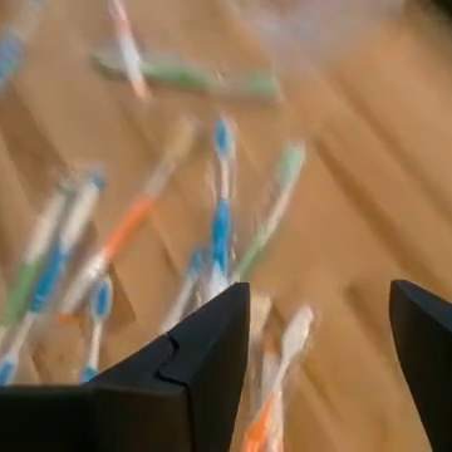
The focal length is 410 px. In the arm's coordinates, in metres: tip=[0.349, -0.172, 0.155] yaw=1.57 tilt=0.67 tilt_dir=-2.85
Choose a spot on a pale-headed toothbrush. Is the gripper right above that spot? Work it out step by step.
Pale-headed toothbrush: at (99, 306)
Where the gripper would land: (361, 321)
Gap right in the image: about -0.188 m
Gap up in the image: about 0.012 m
Image right, in the arm's axes = (cos(yaw), sin(yaw)) = (cos(1.57), sin(1.57)) = (0.001, 1.000)
Image up, in the arm's axes = (-sin(yaw), cos(yaw)) = (-1.000, 0.001)
Move = gap right * image right + gap up * image up = -0.188 * (0.001, 1.000) + 0.012 * (-1.000, 0.001) = (-0.012, -0.188) m
Goal = tip + move = (0.349, -0.172) + (-0.012, -0.188) = (0.337, -0.360) m
Length of the move = sqrt((-0.012)^2 + (-0.188)^2) = 0.188 m
Lined up (within 0.02 m)? 0.188 >= 0.02, so no
